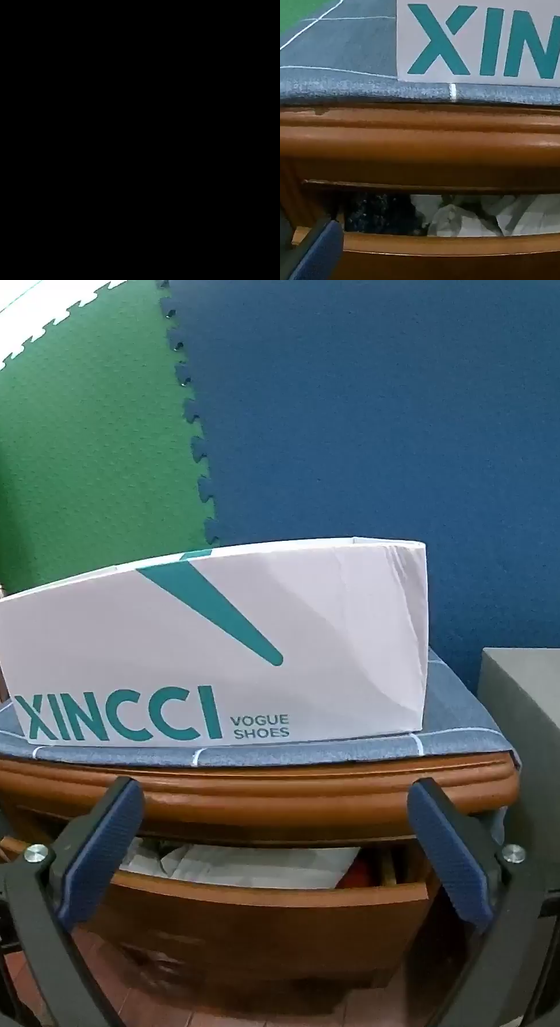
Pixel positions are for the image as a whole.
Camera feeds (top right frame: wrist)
### please estimate depth for the blue checked cloth located at (316, 69)
In centimetres, please.
16.3

### how far between the point at (473, 49) and the white XINCCI shoe box located at (538, 3)
In centimetres, please.
4.2

### Please give distance of the blue checked cloth located at (316, 69) from the point at (364, 258). In centimetres, please.
13.1

### Which is the far one, the white XINCCI shoe box located at (538, 3) or the point at (428, 184)?
point at (428, 184)

### Can you tell if the point at (335, 18) is more than 64 centimeters away from the camera?
No.

### Tell me which of the point at (535, 119) and the point at (300, 184) sits nearer to the lens.
point at (535, 119)

### I'd like to know which is nearer the camera: the point at (473, 49) or the point at (315, 52).
point at (473, 49)

### What depth does the camera see the point at (364, 258) at (centimetres)?
19.6

